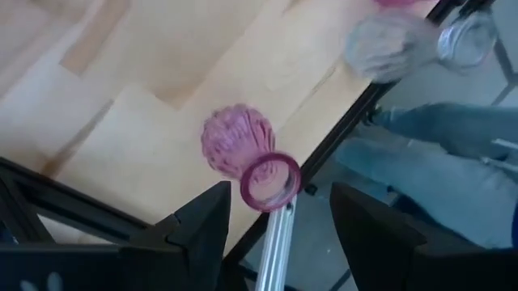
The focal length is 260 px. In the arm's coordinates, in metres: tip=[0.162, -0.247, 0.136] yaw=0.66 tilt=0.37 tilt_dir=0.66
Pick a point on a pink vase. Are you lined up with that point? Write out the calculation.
Pink vase: at (238, 136)
Spot straight below the gripper: (252, 158)
Offset right in the image ~ 0.007 m, after correcting for the viewing angle (in raw pixels, the point is left of the landing spot)
Offset up in the image ~ -0.001 m
Image right, in the arm's axes = (cos(yaw), sin(yaw)) = (cos(0.66), sin(0.66)) = (0.790, 0.613)
Image up, in the arm's axes = (-sin(yaw), cos(yaw)) = (-0.613, 0.790)
Move = offset right * image right + offset up * image up = 0.007 * (0.790, 0.613) + (-0.001) * (-0.613, 0.790) = (0.006, 0.004) m
New position = tip + move = (0.162, -0.247) + (0.006, 0.004) = (0.168, -0.243) m
Distance to move = sqrt(0.006**2 + 0.004**2) = 0.007 m
Lined up (within 0.02 m)? 0.007 < 0.02, so yes
